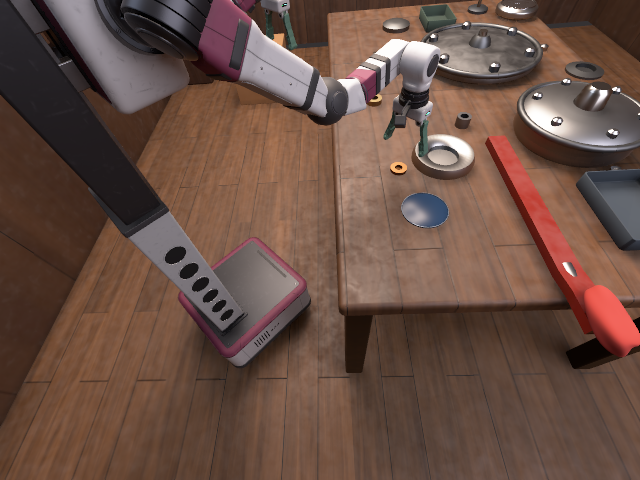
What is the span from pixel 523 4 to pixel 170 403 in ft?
7.736

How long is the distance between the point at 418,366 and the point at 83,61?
135.5cm

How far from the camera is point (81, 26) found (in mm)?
391

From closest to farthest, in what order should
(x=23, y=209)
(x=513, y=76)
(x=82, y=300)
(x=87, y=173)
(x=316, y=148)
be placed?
(x=87, y=173) < (x=513, y=76) < (x=23, y=209) < (x=82, y=300) < (x=316, y=148)

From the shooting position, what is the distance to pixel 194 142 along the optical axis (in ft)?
7.398

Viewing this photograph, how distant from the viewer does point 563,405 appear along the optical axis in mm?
1142

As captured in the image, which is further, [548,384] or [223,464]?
[548,384]

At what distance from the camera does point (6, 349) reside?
1.274 meters

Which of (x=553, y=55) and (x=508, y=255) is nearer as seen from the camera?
(x=508, y=255)

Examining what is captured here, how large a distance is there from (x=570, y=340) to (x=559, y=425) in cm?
35.1

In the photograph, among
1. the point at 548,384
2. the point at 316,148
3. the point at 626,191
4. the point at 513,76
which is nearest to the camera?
the point at 626,191

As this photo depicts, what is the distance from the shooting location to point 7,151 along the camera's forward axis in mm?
1311

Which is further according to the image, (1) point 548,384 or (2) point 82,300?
(2) point 82,300

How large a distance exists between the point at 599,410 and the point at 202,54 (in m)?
1.647

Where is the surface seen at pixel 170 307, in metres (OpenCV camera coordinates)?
(-0.735, 0.332, 1.492)

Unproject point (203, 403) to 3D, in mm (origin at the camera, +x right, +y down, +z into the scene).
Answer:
(-473, 664, 1234)

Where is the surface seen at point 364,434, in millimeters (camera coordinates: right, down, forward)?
(166, 726, 1134)

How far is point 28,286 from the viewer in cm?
137.5

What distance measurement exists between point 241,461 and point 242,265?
73.2 cm

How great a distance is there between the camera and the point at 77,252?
164.1cm

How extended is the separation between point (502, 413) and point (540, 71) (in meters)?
1.304

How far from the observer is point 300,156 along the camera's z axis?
2077 mm

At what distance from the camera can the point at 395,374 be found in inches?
49.01
